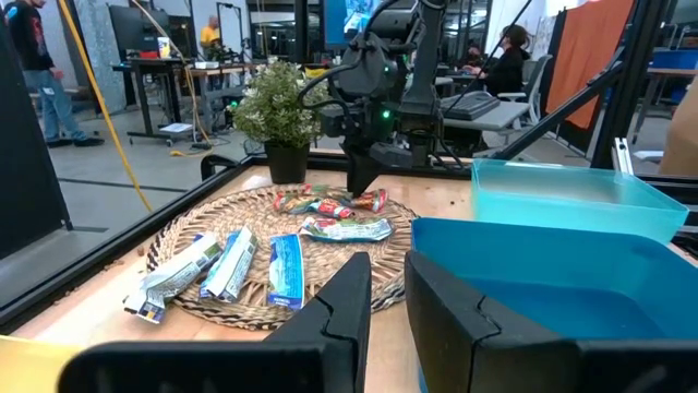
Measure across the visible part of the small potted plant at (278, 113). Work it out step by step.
Actual span ≈ 16.0 cm
Edges: (254, 78), (307, 156)
Span in pixels = sqrt((307 - 254)^2 + (156 - 78)^2) = 94 px
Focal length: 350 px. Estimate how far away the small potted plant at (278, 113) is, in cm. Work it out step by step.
Distance = focal length * actual span / span in pixels = 350 * 16.0 / 94 = 59.6 cm
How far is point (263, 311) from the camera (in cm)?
34.1
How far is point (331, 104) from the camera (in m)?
0.52
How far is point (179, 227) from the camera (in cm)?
49.6
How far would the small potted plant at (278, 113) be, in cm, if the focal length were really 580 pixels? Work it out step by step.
Distance = focal length * actual span / span in pixels = 580 * 16.0 / 94 = 98.7 cm
